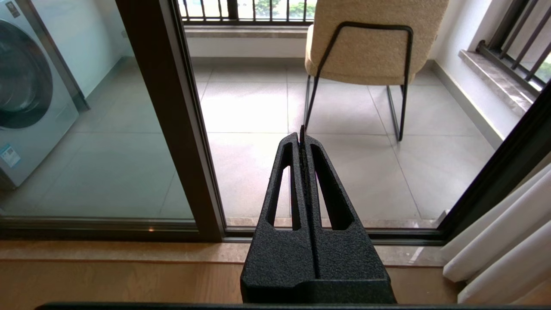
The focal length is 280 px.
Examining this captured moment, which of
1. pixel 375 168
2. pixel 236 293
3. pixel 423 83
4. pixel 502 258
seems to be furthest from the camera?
pixel 423 83

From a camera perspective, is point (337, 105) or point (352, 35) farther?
point (337, 105)

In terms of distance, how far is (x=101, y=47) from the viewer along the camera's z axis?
633 mm

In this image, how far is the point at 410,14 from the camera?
3.752ft

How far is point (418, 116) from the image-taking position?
1825 mm

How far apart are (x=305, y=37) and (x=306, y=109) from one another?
0.653 meters

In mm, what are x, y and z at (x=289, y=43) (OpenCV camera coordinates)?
(113, -907, 2160)

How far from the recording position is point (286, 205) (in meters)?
1.253

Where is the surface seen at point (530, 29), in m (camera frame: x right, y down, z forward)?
(1.399, -0.718, 1.510)

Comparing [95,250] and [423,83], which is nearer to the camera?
[95,250]

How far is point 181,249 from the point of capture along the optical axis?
1130 millimetres

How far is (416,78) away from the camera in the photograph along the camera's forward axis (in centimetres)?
215.0

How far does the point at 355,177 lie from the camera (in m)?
1.458

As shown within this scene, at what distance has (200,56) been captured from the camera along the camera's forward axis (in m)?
2.234

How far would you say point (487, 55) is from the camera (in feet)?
5.648

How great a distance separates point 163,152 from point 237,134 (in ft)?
2.797

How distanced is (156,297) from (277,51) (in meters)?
1.867

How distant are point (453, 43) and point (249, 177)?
1.767m

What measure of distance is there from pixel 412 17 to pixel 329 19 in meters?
0.338

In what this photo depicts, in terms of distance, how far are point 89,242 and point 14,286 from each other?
0.274 meters

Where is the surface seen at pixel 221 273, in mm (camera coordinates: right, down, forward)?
(-205, 427, 1061)

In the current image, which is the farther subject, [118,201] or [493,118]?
[493,118]

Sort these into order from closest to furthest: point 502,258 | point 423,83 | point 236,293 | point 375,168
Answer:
point 502,258
point 236,293
point 375,168
point 423,83
